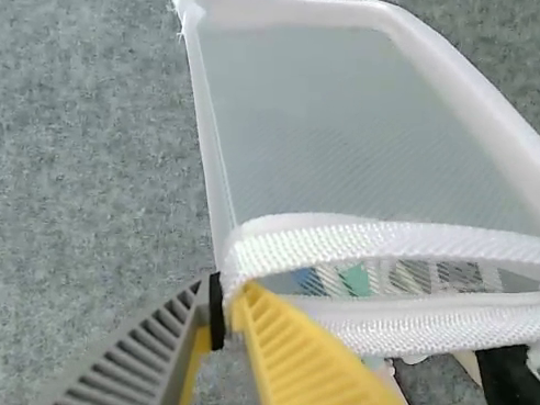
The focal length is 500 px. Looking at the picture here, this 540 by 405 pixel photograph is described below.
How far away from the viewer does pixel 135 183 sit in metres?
0.268

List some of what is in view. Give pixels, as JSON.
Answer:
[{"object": "white mesh pouch", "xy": [344, 136]}]

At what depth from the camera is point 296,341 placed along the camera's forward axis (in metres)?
0.099

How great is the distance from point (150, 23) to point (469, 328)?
0.219m

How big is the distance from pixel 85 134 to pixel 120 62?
43mm

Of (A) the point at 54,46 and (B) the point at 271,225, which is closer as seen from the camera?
(B) the point at 271,225

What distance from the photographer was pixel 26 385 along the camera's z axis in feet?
0.863

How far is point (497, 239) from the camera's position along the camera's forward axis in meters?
0.131

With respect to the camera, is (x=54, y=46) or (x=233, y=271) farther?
(x=54, y=46)

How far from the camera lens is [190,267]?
0.901ft

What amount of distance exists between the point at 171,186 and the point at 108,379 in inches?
7.50

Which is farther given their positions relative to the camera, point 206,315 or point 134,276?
point 134,276

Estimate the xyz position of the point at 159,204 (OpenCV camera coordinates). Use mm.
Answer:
(-61, 1, 271)

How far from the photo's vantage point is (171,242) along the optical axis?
0.273 m

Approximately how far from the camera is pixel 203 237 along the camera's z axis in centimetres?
27.6

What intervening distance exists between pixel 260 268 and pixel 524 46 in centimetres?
25.9

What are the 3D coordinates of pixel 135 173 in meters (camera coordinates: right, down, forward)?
(-0.073, -0.016, 0.268)

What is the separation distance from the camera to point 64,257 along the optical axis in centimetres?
26.5
